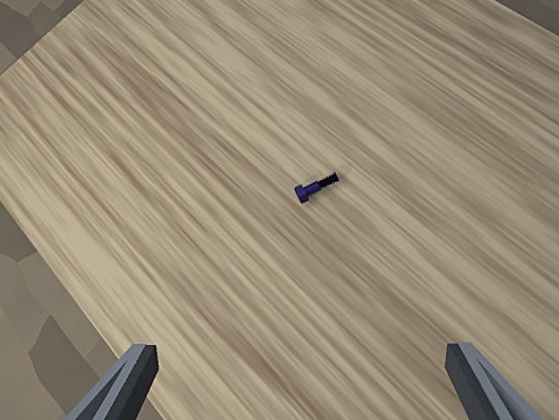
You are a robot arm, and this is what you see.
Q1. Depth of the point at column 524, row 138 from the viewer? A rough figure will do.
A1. It's roughly 300 millimetres from the lens.

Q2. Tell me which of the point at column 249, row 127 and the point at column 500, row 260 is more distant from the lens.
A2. The point at column 249, row 127 is further.

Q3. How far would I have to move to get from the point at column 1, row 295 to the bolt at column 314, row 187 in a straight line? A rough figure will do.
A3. ~262 millimetres

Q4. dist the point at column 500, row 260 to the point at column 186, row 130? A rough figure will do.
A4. roughly 256 millimetres

